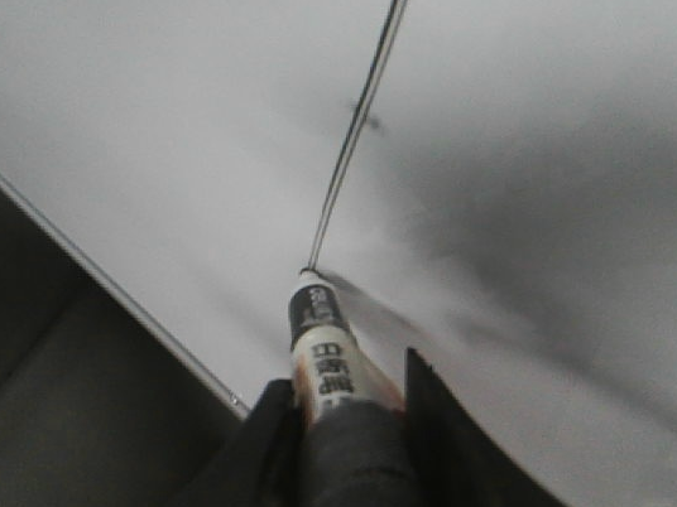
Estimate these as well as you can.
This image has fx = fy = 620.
Query: What is the distance between the camera and the spot at pixel (489,380)?
A. 183 mm B. 334 mm
Result: A.
Query: What is the distance between the camera and the white-barrelled marker at (327,371)?
A. 255 mm B. 120 mm
Result: B.
Query: What is the distance between the camera and the spot at pixel (613,506)?
A. 333 mm B. 175 mm
Result: B.
Query: What is the distance between the camera and the spot at pixel (394,72)?
A. 146 mm B. 212 mm C. 447 mm D. 308 mm
Result: A.
Query: What is the distance between the camera and the spot at pixel (294,428)?
A. 49 mm B. 197 mm C. 98 mm
Result: C.
Query: What is the distance between the camera and the spot at pixel (326,40)?
A. 69 mm B. 32 mm C. 150 mm D. 15 mm
Result: C.
Query: From the camera's point of view, is the spot at pixel (437,153) more than 72 mm away?
A. Yes B. No
Result: A.
